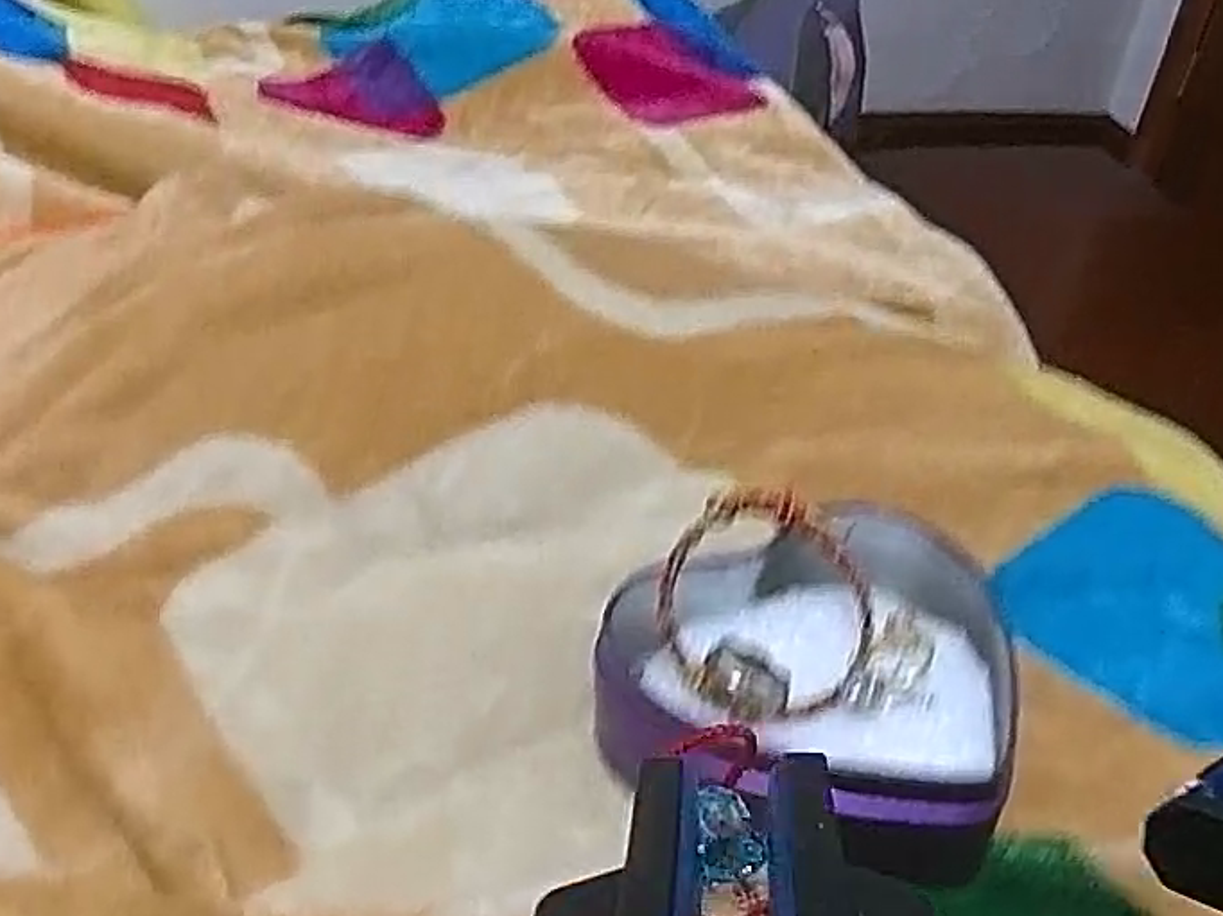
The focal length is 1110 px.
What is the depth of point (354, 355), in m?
0.326
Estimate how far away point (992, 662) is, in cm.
26.1
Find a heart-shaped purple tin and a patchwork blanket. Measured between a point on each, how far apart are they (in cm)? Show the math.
Heart-shaped purple tin: at (906, 793), depth ≈ 22.6 cm
Patchwork blanket: at (56, 472), depth ≈ 28.1 cm
Gap across the image ≈ 24.7 cm
Depth gap = 28.1 − 22.6 = 5.5 cm
Straight-line distance = √(gap across the image² + depth gap²) = √(24.7² + 5.5²) = 25.3 cm
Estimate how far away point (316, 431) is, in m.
0.308
